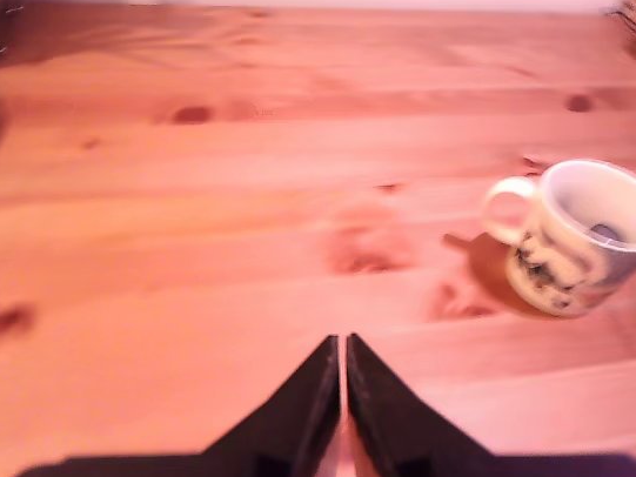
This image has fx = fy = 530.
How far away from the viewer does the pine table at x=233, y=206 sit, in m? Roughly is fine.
around 0.42 m

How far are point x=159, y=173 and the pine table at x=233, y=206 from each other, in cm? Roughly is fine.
around 7 cm

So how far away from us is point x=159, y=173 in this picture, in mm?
around 433 mm

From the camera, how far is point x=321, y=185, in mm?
around 446 mm

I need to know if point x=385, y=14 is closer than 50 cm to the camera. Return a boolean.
false

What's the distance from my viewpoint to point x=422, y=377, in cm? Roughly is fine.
around 33 cm

